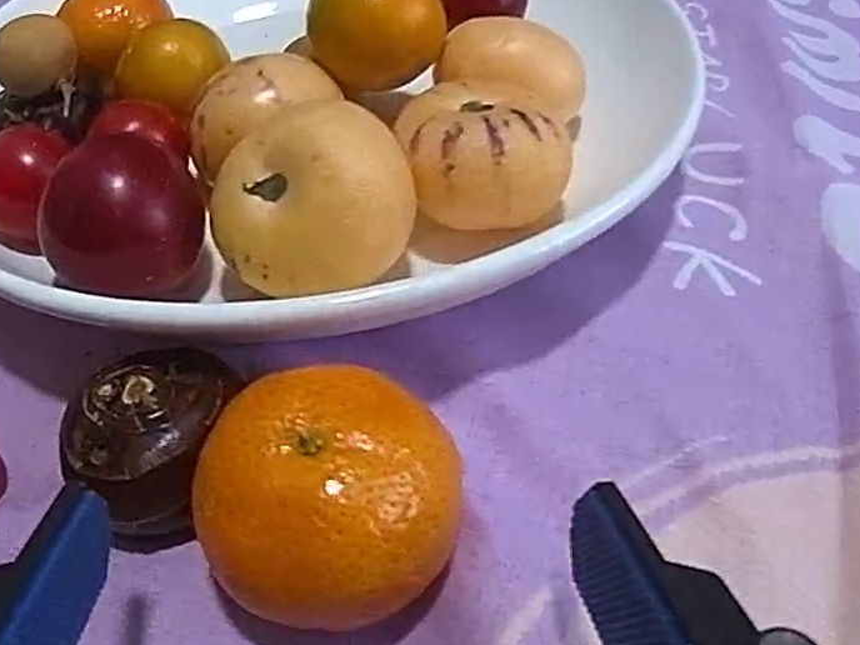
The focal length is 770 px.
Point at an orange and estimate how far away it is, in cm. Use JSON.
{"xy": [324, 501], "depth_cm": 11.5}
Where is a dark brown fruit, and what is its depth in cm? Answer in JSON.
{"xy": [136, 423], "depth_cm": 14.6}
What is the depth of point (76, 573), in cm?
9.7
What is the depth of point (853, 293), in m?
0.18
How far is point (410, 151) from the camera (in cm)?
17.4
